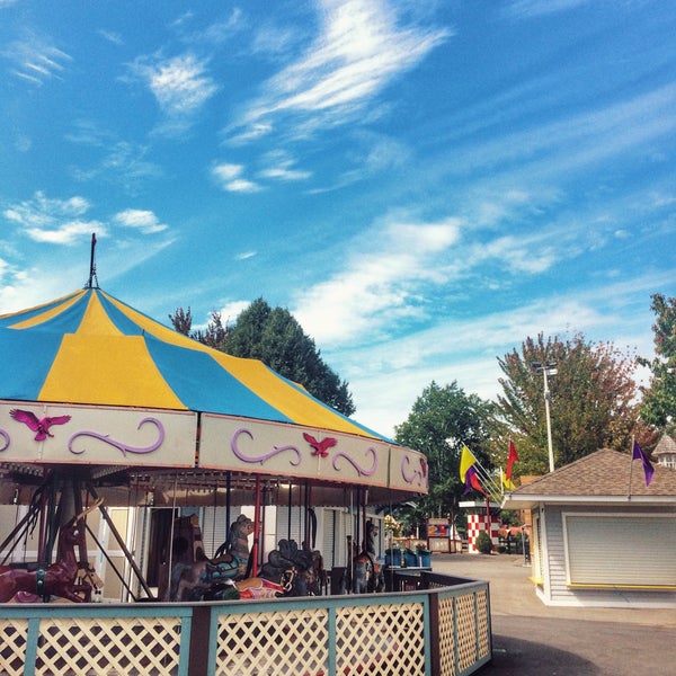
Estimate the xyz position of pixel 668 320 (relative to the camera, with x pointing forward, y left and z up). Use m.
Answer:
(44.56, -21.87, 1.16)

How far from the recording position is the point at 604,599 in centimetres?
1827

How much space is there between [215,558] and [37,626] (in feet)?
9.39

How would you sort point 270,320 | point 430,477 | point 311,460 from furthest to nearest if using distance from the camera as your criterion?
point 430,477 > point 270,320 > point 311,460

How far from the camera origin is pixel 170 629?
5.92 meters

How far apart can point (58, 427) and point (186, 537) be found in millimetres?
2602

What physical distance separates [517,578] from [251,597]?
833 inches

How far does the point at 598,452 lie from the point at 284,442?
17464 mm

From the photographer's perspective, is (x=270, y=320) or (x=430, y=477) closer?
(x=270, y=320)

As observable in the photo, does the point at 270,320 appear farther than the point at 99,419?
Yes

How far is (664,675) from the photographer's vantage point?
917 centimetres

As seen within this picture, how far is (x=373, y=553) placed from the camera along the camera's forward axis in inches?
435

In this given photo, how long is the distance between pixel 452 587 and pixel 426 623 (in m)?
1.02

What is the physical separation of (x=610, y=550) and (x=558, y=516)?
1.57 metres

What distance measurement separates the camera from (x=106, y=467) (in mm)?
9211

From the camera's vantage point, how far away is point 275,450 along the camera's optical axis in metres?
7.68

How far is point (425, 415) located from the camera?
62.6 m

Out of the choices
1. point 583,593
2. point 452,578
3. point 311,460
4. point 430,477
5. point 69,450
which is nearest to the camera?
point 69,450

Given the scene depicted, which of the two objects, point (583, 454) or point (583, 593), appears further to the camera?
point (583, 454)

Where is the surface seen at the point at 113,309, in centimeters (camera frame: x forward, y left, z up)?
(1068, 356, 46)

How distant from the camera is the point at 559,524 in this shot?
62.3ft

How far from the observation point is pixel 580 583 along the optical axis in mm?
18484

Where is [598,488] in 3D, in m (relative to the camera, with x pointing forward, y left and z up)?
(18.64, -7.22, -4.16)
